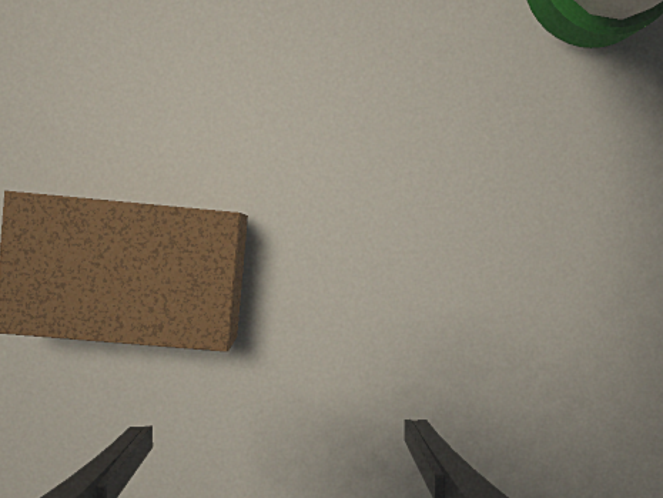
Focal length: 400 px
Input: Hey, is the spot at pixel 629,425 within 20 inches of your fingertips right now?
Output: yes
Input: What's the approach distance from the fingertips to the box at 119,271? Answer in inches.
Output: 3.4 inches ahead.
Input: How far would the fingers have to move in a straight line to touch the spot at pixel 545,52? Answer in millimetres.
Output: 275 millimetres.
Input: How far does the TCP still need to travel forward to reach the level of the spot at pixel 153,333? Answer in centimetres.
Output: Around 8.7 centimetres forward.
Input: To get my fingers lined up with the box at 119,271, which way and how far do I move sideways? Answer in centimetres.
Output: About 9.1 centimetres left, I think.
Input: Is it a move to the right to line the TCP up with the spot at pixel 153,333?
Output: no
